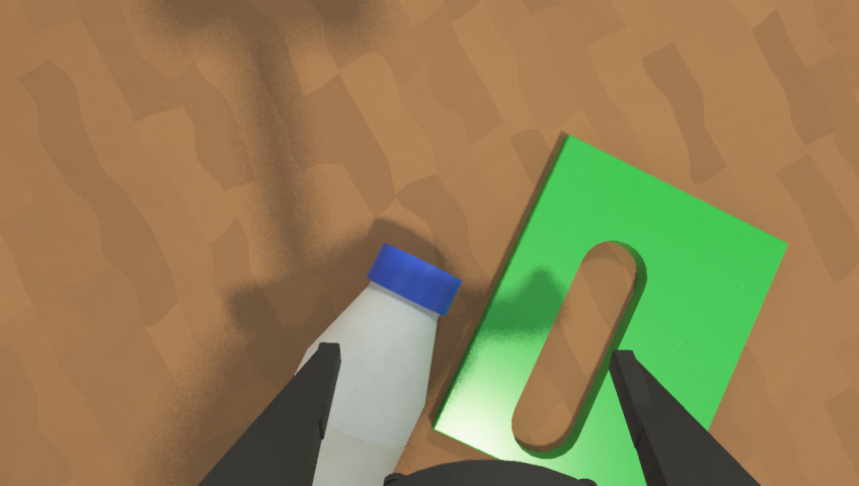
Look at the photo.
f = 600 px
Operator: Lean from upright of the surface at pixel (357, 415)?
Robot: About 87 degrees.
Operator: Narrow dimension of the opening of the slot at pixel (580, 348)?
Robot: About 0.03 meters.
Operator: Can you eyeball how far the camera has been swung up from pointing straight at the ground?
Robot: About 5 degrees.
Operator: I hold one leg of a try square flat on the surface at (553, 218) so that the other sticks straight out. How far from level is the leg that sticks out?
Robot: About 90 degrees.
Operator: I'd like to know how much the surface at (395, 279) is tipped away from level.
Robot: About 24 degrees.
